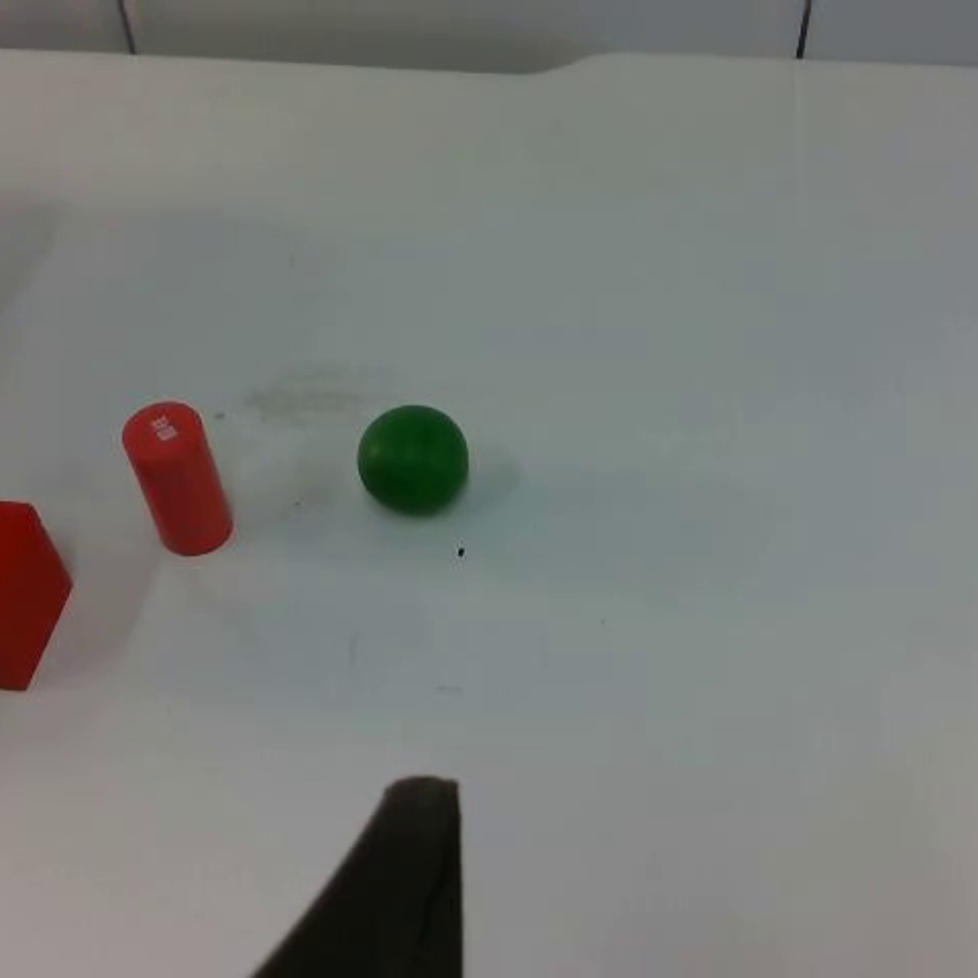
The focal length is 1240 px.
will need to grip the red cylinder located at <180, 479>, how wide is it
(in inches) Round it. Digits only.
1
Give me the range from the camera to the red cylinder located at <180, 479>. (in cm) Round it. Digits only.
46
